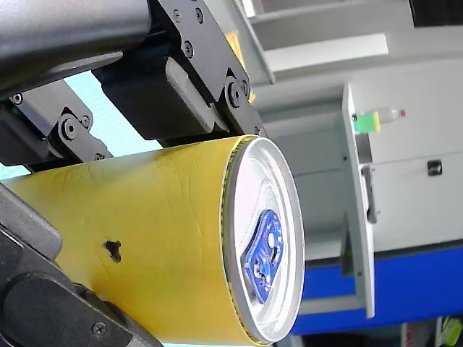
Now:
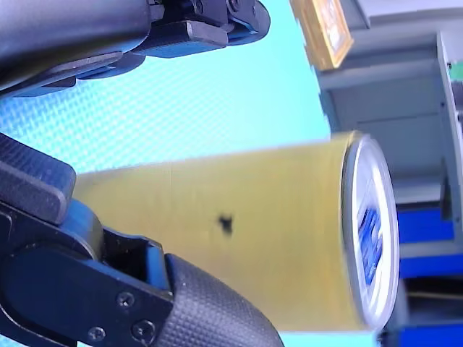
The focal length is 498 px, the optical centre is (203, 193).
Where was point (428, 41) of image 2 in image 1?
[335, 93]
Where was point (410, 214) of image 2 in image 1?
[309, 270]
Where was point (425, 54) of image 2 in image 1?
[330, 107]
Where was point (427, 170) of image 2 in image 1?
[328, 226]
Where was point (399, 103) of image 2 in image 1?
[300, 159]
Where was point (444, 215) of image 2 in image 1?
[344, 271]
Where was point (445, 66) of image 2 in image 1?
[350, 118]
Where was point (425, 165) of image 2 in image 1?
[325, 221]
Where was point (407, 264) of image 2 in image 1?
[307, 320]
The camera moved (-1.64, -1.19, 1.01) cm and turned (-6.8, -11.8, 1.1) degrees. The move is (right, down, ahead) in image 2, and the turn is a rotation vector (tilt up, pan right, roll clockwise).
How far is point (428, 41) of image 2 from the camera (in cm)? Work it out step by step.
In image 1: (335, 93)
Lens distortion: too large to triangulate
Depth by eye ≈ 198.2 cm
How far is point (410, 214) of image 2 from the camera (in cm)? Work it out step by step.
In image 1: (309, 270)
Lens distortion: too large to triangulate
Depth by eye ≈ 228.5 cm
